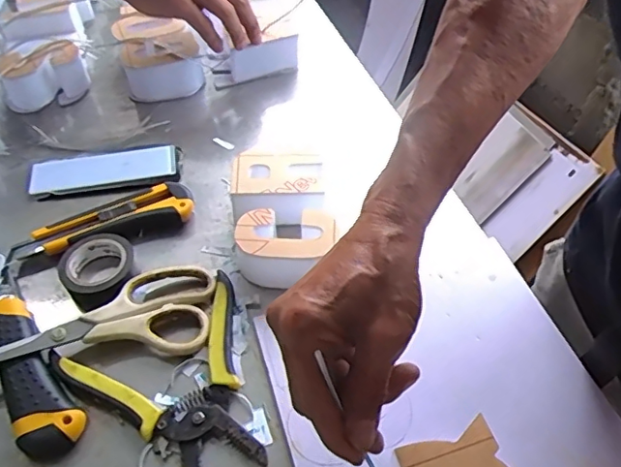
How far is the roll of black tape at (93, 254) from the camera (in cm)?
45.7
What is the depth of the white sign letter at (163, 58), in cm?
64.4
